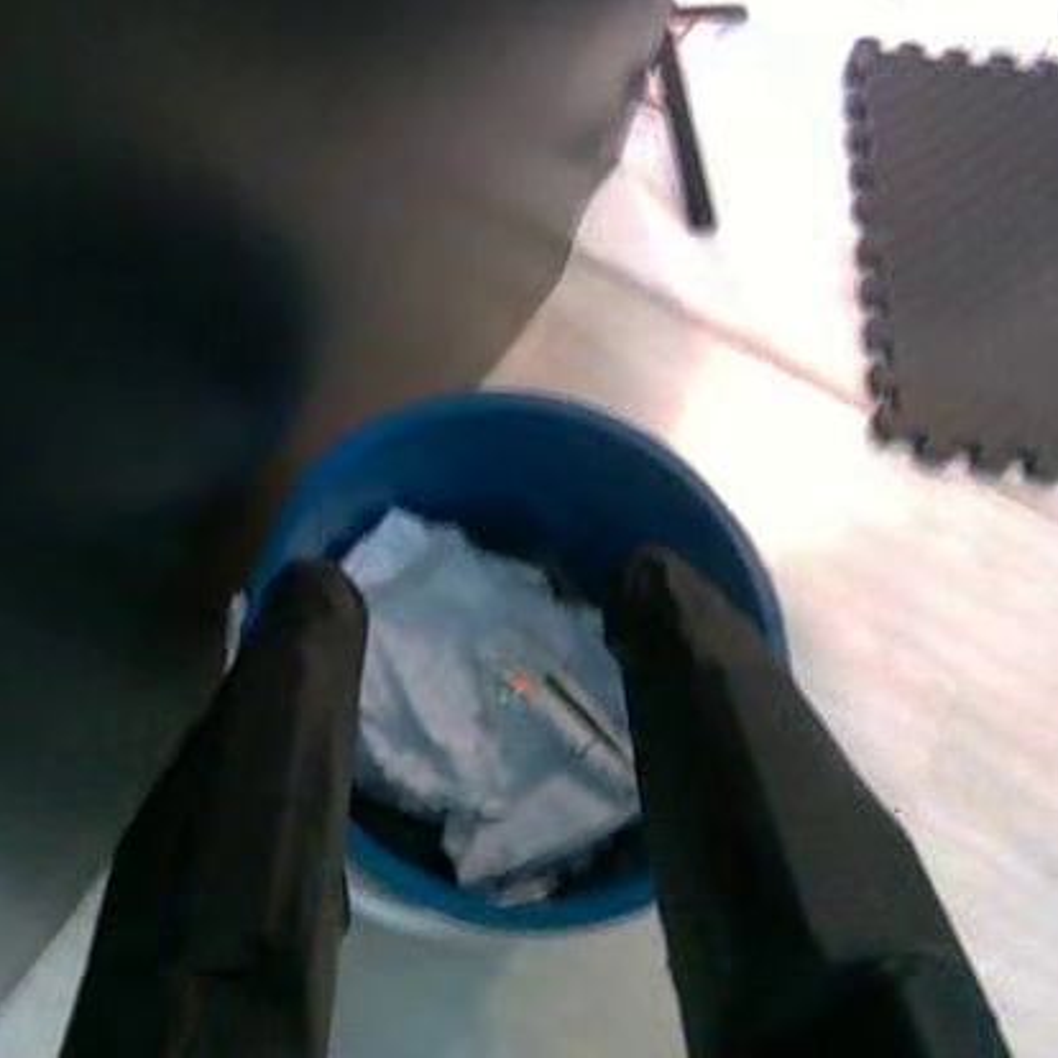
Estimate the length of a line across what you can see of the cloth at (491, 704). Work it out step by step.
Actual span ≈ 19.2 cm
Endpoints: (484, 553), (500, 883)
Span in pixels = √((500 − 484)² + (883 − 553)²) = 330 px
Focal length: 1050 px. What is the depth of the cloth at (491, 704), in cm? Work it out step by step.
Distance = focal length × actual span ÷ span in pixels = 1050 × 19.2 ÷ 330 = 61.1 cm
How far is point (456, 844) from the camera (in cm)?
59.4
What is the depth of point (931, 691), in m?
0.788
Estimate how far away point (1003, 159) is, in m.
1.045
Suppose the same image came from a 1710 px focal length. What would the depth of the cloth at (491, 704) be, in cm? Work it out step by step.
Distance = focal length × actual span ÷ span in pixels = 1710 × 19.2 ÷ 330 = 99.5 cm
